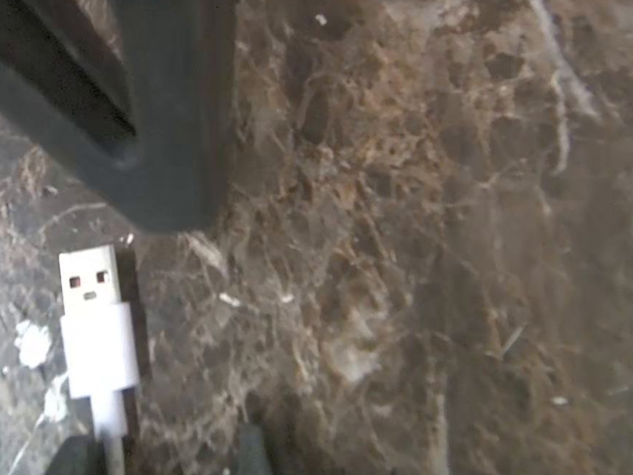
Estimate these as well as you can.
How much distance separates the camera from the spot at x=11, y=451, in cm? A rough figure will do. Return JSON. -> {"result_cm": 9}
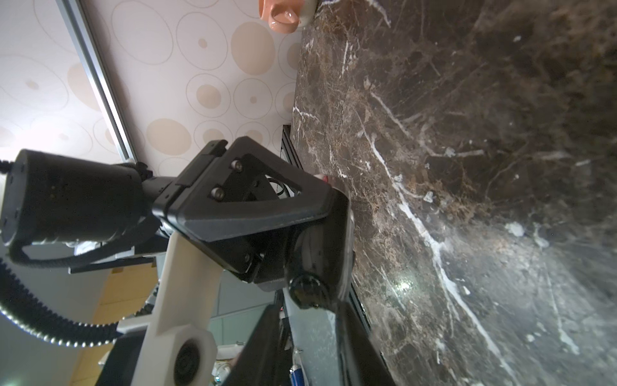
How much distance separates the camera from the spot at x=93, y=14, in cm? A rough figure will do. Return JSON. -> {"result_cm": 41}
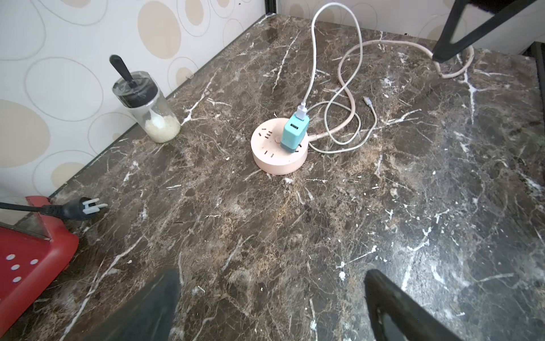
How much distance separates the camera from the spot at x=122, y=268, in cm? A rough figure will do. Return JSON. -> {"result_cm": 27}
